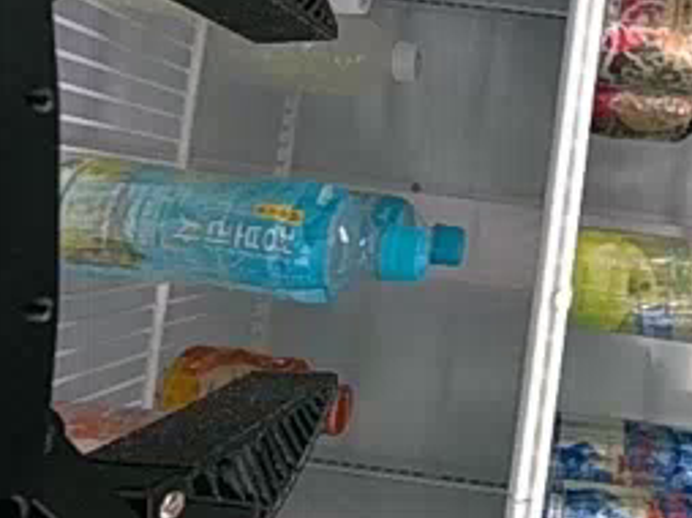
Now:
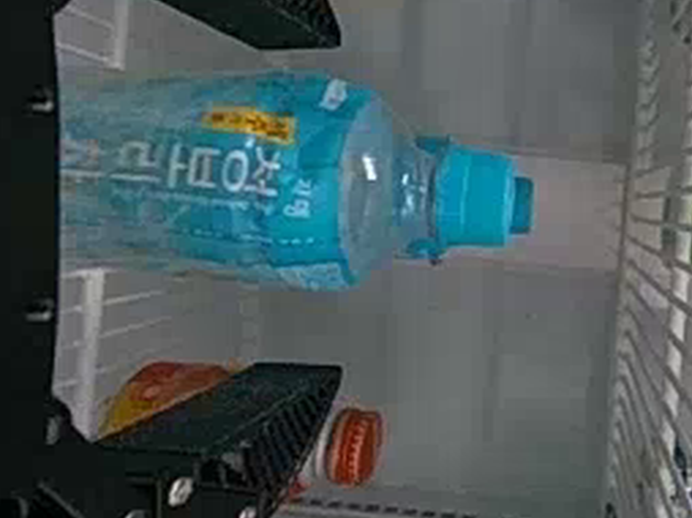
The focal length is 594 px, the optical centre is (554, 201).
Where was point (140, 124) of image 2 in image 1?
[220, 211]
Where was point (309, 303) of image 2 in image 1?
[306, 307]
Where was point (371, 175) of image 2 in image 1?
[345, 239]
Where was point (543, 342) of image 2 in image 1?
[485, 343]
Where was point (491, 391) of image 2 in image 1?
[443, 380]
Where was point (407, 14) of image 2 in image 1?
[390, 87]
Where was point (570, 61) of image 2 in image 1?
[514, 128]
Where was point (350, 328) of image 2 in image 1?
[336, 327]
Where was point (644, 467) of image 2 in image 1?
hidden
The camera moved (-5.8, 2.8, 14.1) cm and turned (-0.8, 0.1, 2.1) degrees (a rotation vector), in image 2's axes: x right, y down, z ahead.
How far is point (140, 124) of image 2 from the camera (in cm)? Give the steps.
Same point in image 1: (220, 211)
Lens distortion: small
Corrected for the turn = (220, 211) rotated by (0.8, -0.1, -2.1) degrees = (219, 215)
Parallax in y = 215 - 124 = 91 px
Pixels from centre = 215 - 201 = 14 px
Depth = (focal length * move down - pixels from centre * move ahead) / parallax = (594 * 2.8 - 14 * 14.1) / 91 = (1663.2 - 197.4) / 91 = 1465.8 / 91 = 16.1 cm
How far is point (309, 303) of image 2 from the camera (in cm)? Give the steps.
Same point in image 1: (306, 307)
Lens distortion: small
Corrected for the turn = (306, 307) rotated by (0.8, -0.1, -2.1) degrees = (309, 308)
Parallax in y = 308 - 303 = 5 px, too small to triangulate
Depth by eye ≈ 46.9 cm
